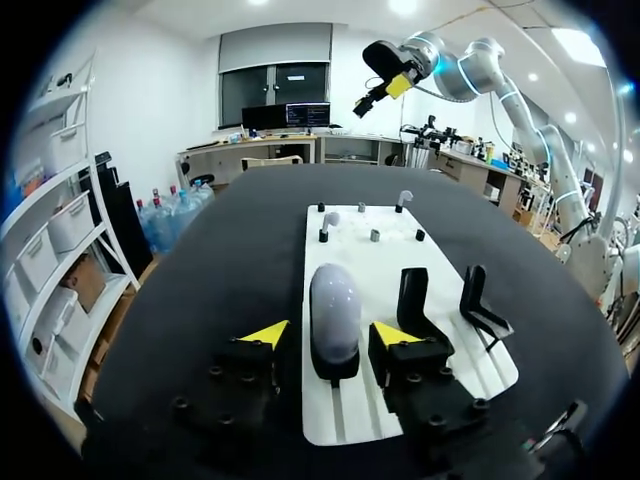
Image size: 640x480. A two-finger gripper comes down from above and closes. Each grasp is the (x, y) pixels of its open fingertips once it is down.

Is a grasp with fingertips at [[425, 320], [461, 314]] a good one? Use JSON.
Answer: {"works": false, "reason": "finger_hits_object"}

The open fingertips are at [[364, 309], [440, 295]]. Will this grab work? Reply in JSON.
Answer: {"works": true}

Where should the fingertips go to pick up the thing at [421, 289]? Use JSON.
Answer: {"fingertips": [[381, 321], [438, 303]]}

